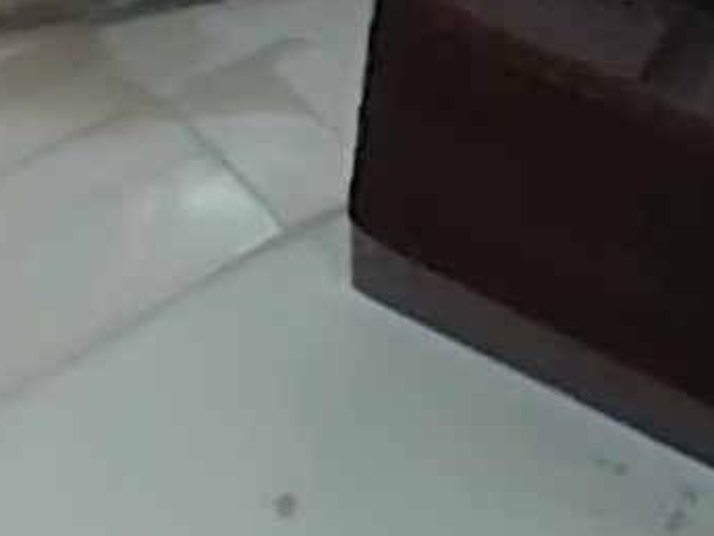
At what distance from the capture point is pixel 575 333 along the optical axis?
1.186 ft

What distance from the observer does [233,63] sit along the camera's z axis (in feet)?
1.406

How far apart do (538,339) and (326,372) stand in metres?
0.048

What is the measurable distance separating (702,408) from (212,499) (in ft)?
0.352

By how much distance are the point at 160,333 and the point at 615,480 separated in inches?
4.21

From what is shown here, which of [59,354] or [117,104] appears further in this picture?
[117,104]

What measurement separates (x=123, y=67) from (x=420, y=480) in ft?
0.463

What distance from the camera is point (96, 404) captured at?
14.45 inches

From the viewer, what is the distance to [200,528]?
0.351 metres

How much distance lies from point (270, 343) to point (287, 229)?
0.031 m

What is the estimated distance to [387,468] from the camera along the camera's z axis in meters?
0.363

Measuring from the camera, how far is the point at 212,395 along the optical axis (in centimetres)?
37.0

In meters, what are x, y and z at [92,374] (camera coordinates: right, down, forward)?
(-0.059, 0.024, 0.371)

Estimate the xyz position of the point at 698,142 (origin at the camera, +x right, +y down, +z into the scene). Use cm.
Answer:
(6.2, -2.3, 30.3)

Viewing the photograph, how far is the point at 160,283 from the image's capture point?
0.387m

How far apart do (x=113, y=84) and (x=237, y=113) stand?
0.114ft

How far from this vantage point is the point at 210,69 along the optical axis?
0.428 meters

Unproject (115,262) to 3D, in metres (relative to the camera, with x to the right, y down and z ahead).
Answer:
(-0.057, -0.001, 0.391)

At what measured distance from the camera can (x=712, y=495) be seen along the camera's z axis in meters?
0.365
